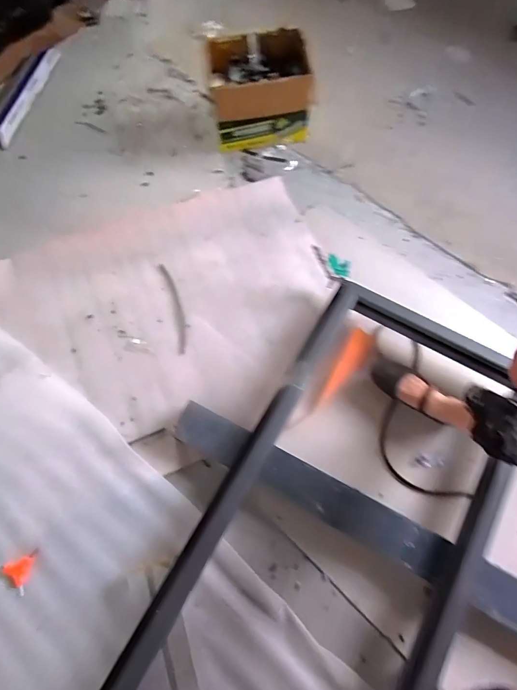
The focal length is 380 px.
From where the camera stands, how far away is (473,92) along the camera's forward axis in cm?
146.9

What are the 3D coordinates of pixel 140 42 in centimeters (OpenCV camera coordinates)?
(-50.5, -129.0, 162.8)

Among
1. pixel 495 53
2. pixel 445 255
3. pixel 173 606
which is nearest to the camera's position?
pixel 173 606

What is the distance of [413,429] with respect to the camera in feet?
3.209

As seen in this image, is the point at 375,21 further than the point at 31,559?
Yes

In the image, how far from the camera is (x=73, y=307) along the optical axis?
115.3cm

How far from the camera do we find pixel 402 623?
33.16 inches

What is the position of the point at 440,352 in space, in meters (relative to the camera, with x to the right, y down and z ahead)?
(0.490, 0.020, 1.008)

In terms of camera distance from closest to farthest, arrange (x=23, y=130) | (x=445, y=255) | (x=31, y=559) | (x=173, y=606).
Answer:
1. (x=173, y=606)
2. (x=31, y=559)
3. (x=445, y=255)
4. (x=23, y=130)

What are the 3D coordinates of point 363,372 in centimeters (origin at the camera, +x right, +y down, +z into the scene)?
(28.0, 7.4, 99.4)

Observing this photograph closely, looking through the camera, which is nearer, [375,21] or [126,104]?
[126,104]

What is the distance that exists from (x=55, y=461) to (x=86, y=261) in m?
0.606

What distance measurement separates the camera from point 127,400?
1.041 metres

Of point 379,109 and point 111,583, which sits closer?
point 111,583

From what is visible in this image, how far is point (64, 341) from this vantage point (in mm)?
1112

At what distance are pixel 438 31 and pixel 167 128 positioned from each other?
49.86 inches

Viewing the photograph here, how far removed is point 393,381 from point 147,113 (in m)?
1.322

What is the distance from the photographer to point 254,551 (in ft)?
2.945

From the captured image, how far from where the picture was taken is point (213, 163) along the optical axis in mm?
1380

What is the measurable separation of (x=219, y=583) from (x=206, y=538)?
0.102m

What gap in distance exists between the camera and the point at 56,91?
1547 millimetres

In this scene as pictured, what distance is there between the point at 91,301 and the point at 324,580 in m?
0.995

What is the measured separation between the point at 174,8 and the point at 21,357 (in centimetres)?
170.6
